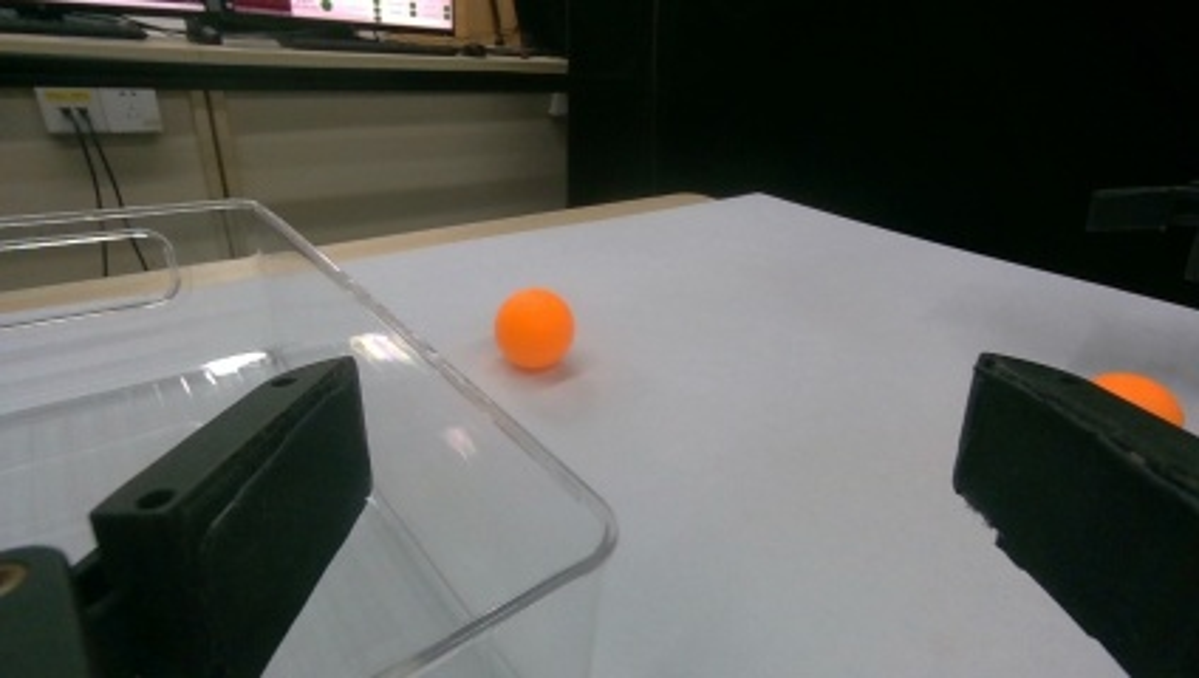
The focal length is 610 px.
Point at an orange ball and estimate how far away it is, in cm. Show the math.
Location: (535, 317)
Opposite edges: (534, 289), (534, 368)
Size in the image = 368 - 289 = 79 px
True size ≈ 3.8 cm
Depth = focal length · true size / size in the image = 610 · 3.8 / 79 = 29.3 cm
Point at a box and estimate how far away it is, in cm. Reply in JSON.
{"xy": [196, 303], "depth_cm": 27.2}
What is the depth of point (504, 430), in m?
0.130
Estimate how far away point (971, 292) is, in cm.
47.0
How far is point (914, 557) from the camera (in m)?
0.213
